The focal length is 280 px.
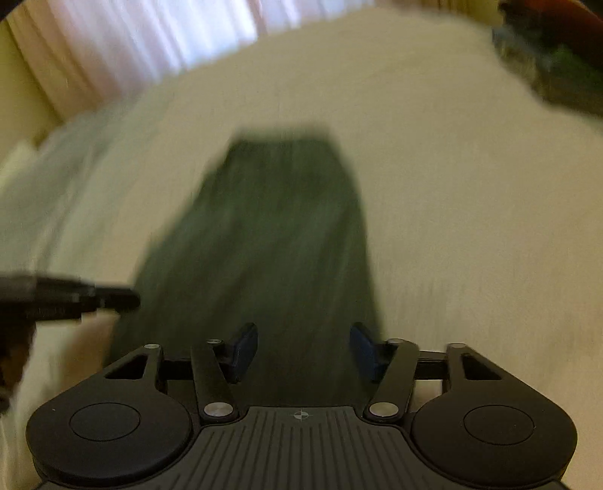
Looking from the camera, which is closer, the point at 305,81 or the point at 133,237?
the point at 133,237

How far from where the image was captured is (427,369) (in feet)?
0.288

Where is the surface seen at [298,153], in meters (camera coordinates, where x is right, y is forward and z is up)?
(-0.002, 0.276, 0.117)

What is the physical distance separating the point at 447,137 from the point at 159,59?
1669 mm

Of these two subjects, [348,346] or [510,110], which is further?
[510,110]

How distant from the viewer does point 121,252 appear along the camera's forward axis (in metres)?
0.288

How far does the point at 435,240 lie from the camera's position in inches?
7.60

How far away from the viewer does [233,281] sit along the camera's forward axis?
20.6 centimetres

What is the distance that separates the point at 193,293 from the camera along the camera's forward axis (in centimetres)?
21.1

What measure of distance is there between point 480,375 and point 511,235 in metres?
0.160

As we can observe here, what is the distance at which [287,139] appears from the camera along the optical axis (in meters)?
0.300

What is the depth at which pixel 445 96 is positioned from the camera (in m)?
0.293

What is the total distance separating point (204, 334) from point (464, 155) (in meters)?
0.282

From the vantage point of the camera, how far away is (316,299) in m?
0.186

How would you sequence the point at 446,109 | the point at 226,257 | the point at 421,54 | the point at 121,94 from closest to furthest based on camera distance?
the point at 226,257 < the point at 446,109 < the point at 421,54 < the point at 121,94

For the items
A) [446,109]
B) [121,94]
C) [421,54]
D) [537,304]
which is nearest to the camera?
[537,304]

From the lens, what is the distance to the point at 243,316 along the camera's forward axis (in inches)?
7.56

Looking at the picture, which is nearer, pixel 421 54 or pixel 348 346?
pixel 348 346

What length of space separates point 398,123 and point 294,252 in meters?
0.203

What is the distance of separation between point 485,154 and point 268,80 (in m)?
0.394

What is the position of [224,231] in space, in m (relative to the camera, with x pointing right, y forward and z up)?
(-0.063, 0.233, 0.031)

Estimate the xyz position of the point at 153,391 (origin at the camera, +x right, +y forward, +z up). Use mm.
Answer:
(-39, 63, -32)

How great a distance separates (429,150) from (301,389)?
24.2 cm
